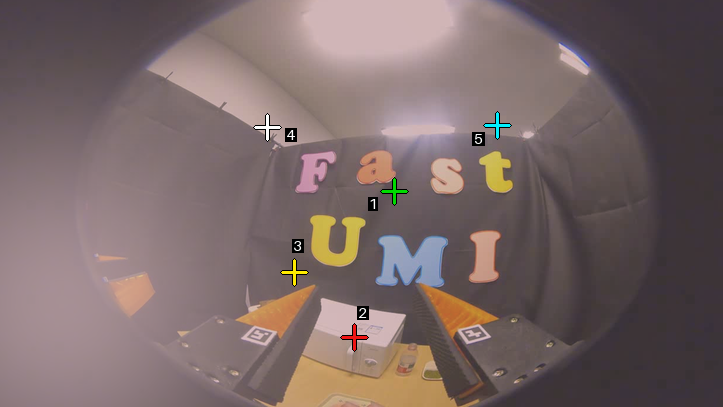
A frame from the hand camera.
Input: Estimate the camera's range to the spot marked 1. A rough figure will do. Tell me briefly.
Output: It's about 3 feet away.
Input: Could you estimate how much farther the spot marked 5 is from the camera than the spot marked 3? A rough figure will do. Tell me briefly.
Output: The spot marked 5 is farther by 4 feet.
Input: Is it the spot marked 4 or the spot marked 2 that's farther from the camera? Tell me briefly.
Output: The spot marked 4 is farther.
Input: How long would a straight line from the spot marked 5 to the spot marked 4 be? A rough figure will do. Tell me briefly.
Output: ~11 feet
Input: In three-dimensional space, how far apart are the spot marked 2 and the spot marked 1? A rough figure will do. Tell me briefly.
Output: Roughly 3 feet.
